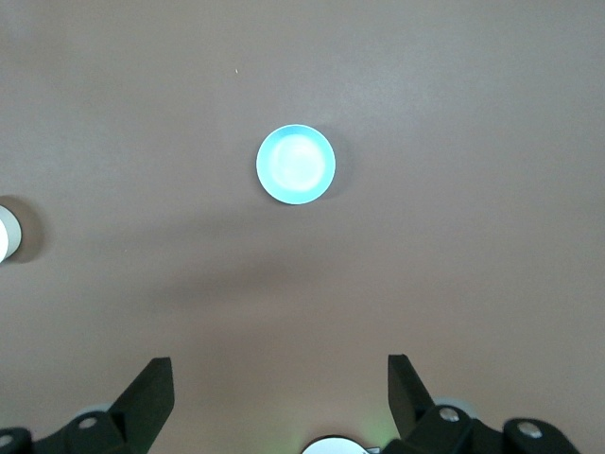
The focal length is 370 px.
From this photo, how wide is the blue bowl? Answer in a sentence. It's about 12.4 centimetres across.
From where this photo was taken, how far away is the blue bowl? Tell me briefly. Looks like 58.5 centimetres.
